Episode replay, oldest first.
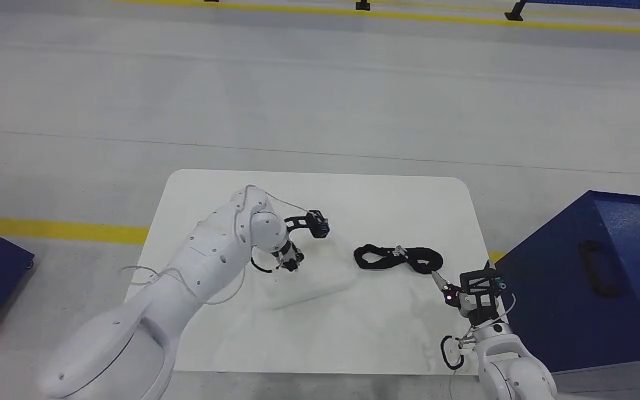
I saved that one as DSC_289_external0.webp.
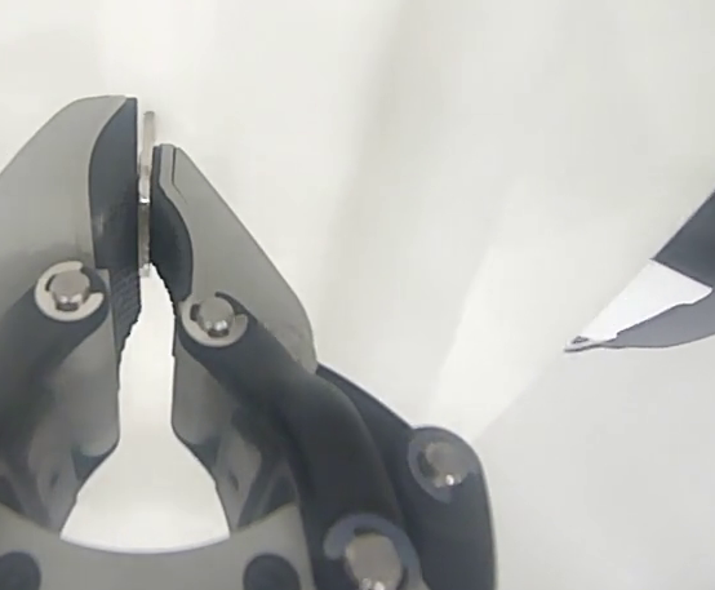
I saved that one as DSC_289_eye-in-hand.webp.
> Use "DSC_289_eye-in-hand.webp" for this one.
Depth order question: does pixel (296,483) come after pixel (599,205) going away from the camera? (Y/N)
N
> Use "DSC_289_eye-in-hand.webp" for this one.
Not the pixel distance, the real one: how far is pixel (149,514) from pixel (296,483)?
Just about 26.8 centimeters.
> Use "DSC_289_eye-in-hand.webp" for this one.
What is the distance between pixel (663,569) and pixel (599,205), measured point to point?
Straight line: 296.2 centimeters.
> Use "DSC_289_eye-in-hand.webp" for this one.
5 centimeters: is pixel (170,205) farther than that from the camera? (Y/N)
Y
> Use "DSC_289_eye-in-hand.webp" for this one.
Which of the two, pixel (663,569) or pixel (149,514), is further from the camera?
That would be pixel (663,569).
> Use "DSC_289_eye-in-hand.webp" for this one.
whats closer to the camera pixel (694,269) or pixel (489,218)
Going with pixel (489,218).
